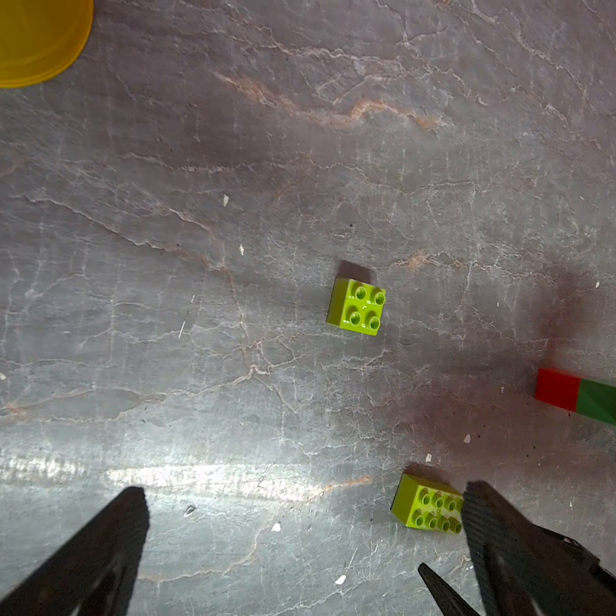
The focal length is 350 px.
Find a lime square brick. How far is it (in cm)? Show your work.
Position in the image: (355, 300)
Edges: (331, 300), (382, 311)
Size in pixels = √((382 - 331)² + (311 - 300)²) = 52 px
True size ≈ 3.6 cm
Depth = focal length × true size / size in pixels = 350 × 3.6 / 52 = 24.2 cm
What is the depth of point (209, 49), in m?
0.20
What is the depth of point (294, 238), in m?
0.23
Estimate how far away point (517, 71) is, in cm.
30.9
